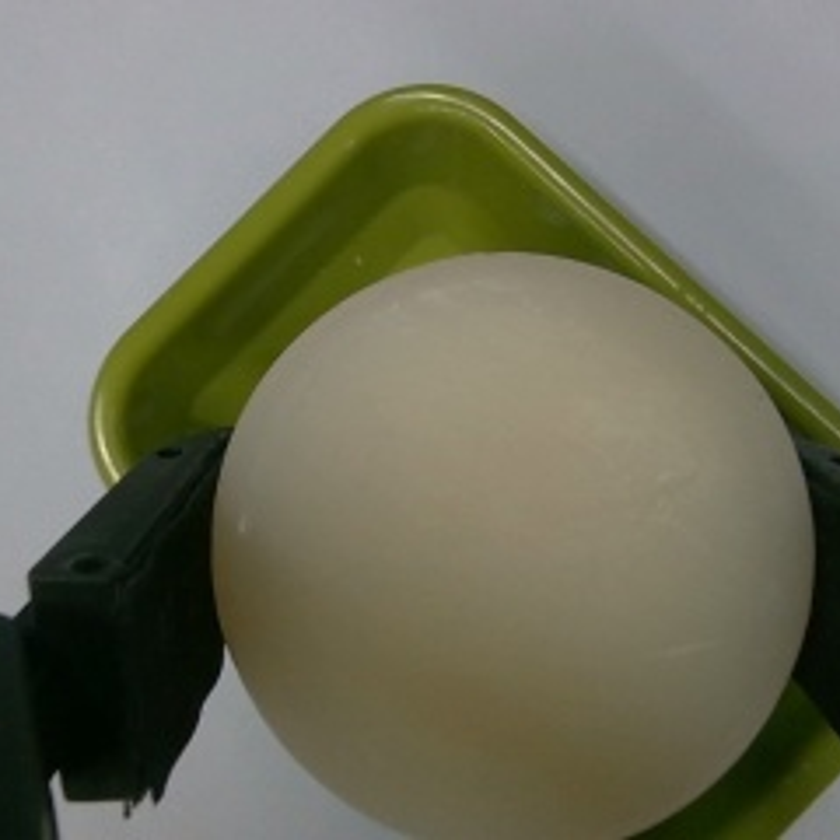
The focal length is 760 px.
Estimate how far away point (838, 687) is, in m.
0.080
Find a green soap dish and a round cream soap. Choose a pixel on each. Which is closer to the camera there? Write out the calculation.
Green soap dish: pixel (428, 183), depth ~ 14.8 cm
Round cream soap: pixel (516, 516), depth ~ 7.3 cm
Compare the depths: 7.3 < 14.8
Answer: round cream soap
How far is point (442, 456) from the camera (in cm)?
7.4
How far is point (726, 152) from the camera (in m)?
0.156
